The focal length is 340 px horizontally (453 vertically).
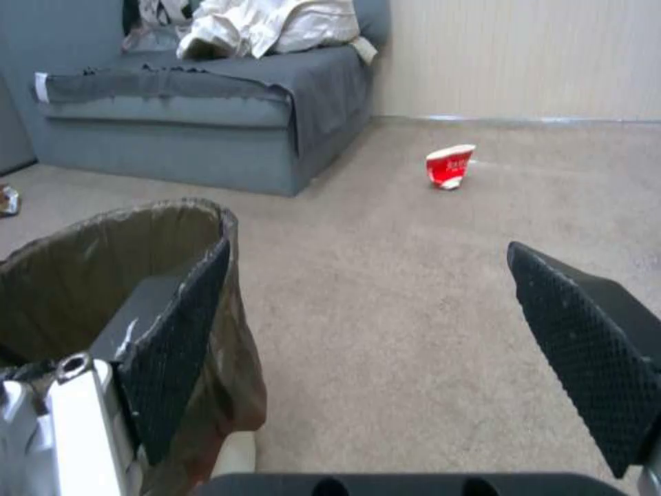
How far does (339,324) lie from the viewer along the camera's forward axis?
63.1 centimetres

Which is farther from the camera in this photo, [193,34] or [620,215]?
[193,34]

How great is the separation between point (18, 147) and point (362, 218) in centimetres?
168.2

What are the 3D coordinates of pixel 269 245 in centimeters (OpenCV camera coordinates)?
(-15.6, -1.7, 86.4)

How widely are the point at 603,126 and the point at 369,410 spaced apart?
1.36 metres

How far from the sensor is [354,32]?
1.26 meters

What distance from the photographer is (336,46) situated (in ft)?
4.00

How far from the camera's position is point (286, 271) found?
775 millimetres

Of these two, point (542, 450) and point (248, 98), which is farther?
point (248, 98)

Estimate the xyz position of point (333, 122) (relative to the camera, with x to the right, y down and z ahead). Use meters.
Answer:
(0.009, -0.328, 1.115)

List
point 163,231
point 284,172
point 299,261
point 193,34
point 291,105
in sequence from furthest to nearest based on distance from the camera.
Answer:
1. point 193,34
2. point 284,172
3. point 291,105
4. point 299,261
5. point 163,231

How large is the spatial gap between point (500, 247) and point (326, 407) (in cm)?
50.6

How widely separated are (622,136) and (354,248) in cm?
107.8

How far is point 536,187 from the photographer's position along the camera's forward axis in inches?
37.85

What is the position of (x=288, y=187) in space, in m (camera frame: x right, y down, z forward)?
(-0.129, -0.156, 1.042)

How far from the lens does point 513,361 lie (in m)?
0.53

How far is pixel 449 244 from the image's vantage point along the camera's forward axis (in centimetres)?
78.7

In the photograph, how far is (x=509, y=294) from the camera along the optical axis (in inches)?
25.45

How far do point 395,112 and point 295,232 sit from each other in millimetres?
911

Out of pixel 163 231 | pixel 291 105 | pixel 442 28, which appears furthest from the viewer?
pixel 442 28

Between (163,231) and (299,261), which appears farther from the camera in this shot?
(299,261)

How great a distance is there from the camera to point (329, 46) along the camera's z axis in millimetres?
1210

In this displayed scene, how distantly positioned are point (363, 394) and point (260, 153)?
701 millimetres
